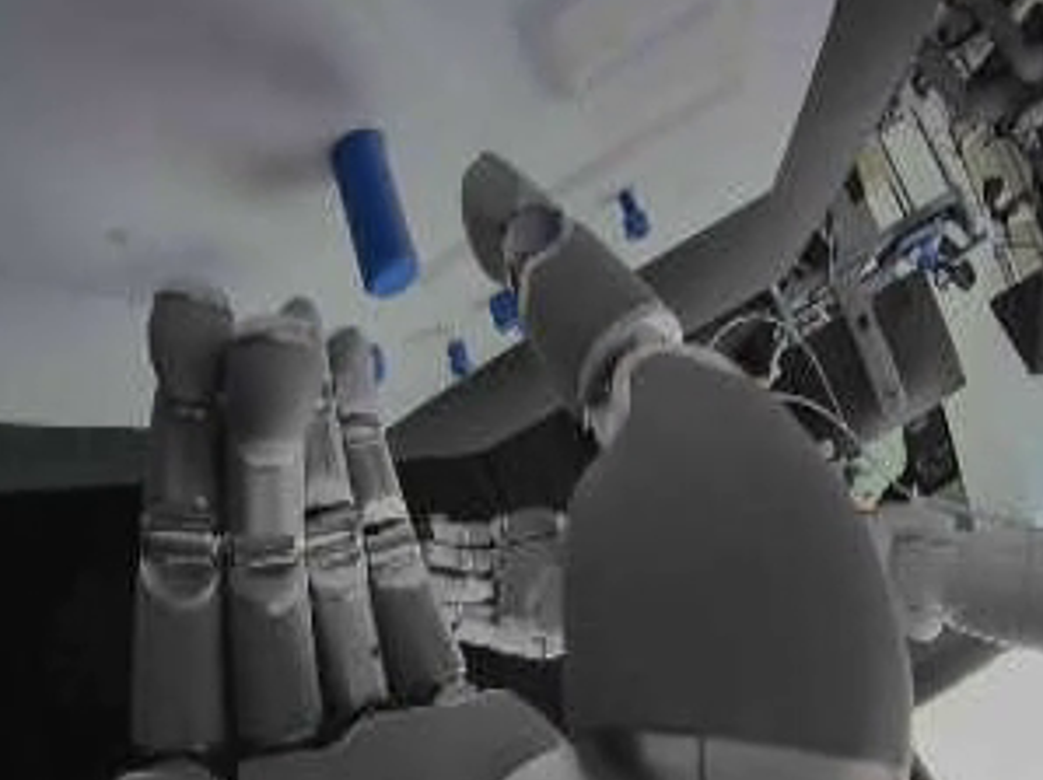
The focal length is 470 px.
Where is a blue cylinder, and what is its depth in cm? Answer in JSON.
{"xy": [365, 180], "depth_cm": 12.2}
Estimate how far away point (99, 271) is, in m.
0.120
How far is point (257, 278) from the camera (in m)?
0.169
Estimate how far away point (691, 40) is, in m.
0.147
